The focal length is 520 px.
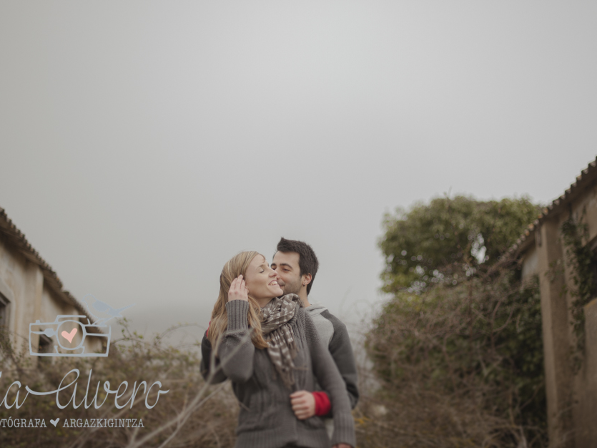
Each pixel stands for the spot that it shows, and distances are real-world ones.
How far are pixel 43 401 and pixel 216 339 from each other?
16.9 feet

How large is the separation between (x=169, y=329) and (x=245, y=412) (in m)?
4.85

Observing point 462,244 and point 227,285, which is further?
point 462,244

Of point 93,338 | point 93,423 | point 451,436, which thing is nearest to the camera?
point 93,423

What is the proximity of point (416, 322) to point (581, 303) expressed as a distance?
8.03 feet

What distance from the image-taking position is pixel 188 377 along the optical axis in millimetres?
6691

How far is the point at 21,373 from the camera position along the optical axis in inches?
267

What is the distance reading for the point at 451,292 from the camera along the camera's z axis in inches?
372

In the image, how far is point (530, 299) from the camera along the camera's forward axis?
9474 millimetres

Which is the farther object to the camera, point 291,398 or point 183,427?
point 183,427

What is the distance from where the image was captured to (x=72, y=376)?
6.92m

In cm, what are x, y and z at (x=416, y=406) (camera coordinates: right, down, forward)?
(166, 257, 732)

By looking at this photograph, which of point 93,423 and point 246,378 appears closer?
point 246,378

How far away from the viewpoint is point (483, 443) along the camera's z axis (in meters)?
6.87

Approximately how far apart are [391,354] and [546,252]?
10.3ft

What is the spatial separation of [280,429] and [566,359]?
7.36 meters

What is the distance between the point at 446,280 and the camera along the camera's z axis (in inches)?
401

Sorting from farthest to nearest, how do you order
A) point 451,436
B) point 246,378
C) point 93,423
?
point 451,436 → point 93,423 → point 246,378

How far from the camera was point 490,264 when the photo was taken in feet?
45.5

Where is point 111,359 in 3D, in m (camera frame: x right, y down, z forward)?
(-2.53, 1.83, 6.93)

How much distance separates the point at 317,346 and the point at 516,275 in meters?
9.37

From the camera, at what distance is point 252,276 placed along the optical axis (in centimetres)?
263

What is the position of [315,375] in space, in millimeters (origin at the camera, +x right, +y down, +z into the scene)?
(81, 717, 2458)
